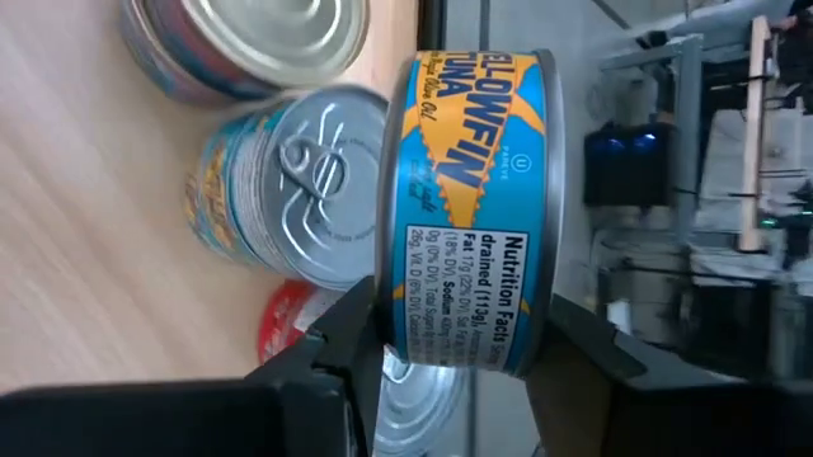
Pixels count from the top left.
Jaw opening for the blue yellowfin tuna tin @ x=468, y=203, in m? Return JSON.

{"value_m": 0.031}

If you measured straight from the silver pull-tab lid @ x=305, y=172 to the red tin @ x=287, y=317 with a ruler, what would you get, in m? Return JSON.

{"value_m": 0.104}

How long is the blue yellowfin tuna tin @ x=468, y=203, measured along its longest visible side, in m? Return JSON.

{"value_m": 0.069}

